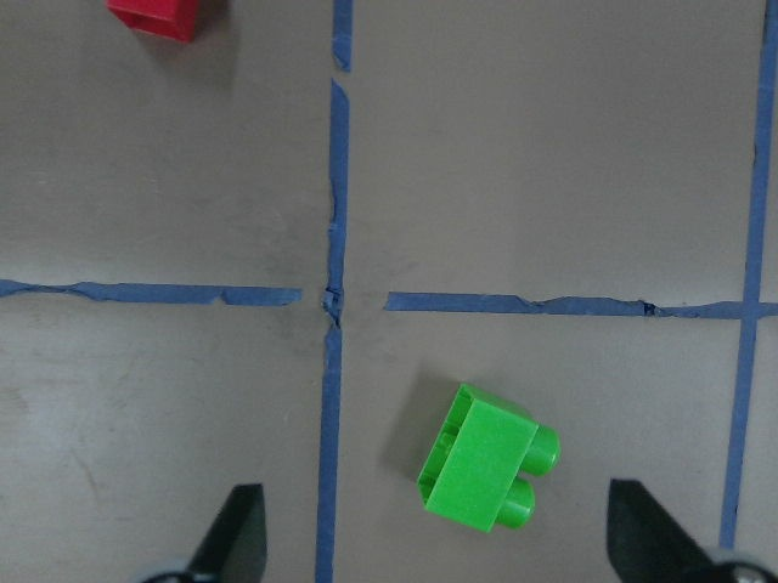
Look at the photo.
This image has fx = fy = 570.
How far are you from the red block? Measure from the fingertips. 23.3 centimetres
